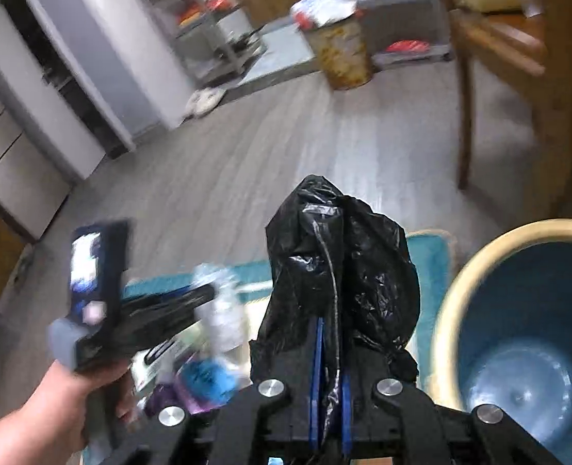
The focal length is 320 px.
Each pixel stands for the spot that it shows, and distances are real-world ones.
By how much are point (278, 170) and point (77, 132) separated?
2.270m

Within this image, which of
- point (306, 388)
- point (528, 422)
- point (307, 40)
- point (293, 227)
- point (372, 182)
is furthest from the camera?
point (307, 40)

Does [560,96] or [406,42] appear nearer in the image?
[560,96]

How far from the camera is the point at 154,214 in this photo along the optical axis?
1.176 meters

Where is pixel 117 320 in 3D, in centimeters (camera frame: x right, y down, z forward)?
(-13.2, 6.5, 21.4)

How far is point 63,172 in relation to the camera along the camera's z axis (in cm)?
223.9

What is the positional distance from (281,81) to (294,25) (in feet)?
5.390

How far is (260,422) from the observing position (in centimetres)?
6.8

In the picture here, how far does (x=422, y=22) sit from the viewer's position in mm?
1034

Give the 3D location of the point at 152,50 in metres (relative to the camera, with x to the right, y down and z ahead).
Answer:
(-0.856, -1.111, 1.598)

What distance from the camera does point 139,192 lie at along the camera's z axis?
1.409m

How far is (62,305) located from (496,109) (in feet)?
6.053

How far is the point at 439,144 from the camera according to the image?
0.744m

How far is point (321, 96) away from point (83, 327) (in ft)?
3.971

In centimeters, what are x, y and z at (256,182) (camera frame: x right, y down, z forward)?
(-9.5, -15.4, 97.9)

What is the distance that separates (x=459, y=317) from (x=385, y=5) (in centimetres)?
129.5

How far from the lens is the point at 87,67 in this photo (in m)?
1.494

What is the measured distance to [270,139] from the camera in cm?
112.6

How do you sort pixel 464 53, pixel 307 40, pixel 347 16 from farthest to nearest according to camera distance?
pixel 307 40, pixel 347 16, pixel 464 53

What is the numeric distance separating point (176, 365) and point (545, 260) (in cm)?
42.8

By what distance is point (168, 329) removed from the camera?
23.7cm

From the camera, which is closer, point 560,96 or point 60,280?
point 560,96

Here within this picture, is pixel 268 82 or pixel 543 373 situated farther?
pixel 268 82
